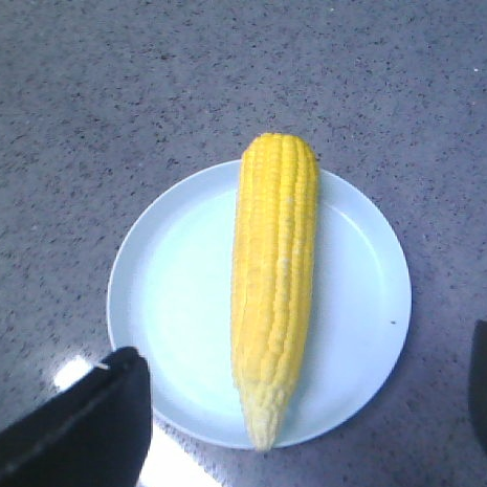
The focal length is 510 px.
What's the along-axis gap between the gripper tips and the corn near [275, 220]? Roughly is fine. 178 millimetres ahead.
How far to the left or right of where the gripper is pointing is the plate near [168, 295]? Roughly is fine. 91 millimetres left, more or less.
Teleop check — nudging the hand 100 millimetres forward, would it still be short of the plate? yes
How far is the corn displaced sideways from the gripper fingers? Roughly is fine. 20 millimetres left, roughly.
